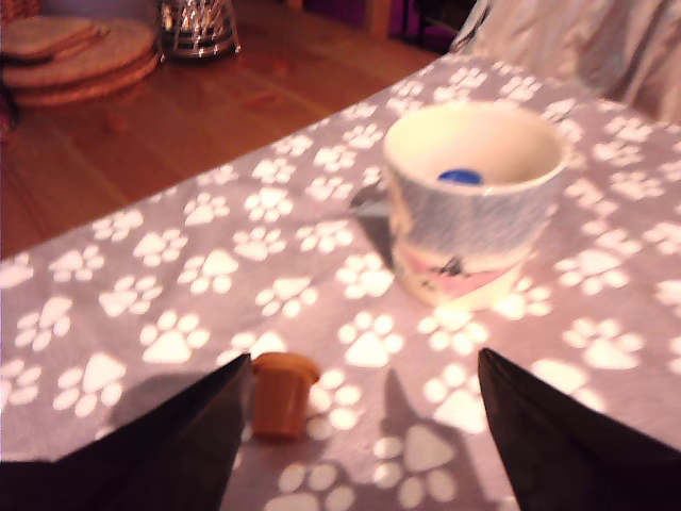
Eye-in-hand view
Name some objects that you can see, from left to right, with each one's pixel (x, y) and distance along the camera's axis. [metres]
1. round woven placemat: [125, 42], 0.503 m
2. round woven placemat: [138, 69], 0.498 m
3. metal wire candle holder: [192, 29], 0.503 m
4. orange coffee capsule: [284, 381], 0.195 m
5. blue coffee capsule: [461, 176], 0.258 m
6. white and blue mug: [472, 187], 0.194 m
7. beige curtain: [628, 51], 0.490 m

